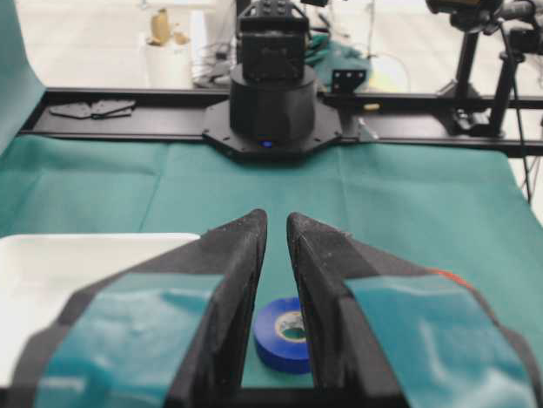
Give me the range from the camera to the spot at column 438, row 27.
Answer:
roughly 3295 millimetres
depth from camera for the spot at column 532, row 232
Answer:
roughly 648 millimetres
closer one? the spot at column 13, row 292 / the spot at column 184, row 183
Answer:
the spot at column 13, row 292
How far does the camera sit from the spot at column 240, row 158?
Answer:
roughly 764 millimetres
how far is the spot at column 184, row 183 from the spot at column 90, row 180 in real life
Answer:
roughly 124 millimetres
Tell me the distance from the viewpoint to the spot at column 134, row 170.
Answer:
roughly 738 millimetres
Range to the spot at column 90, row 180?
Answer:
roughly 715 millimetres
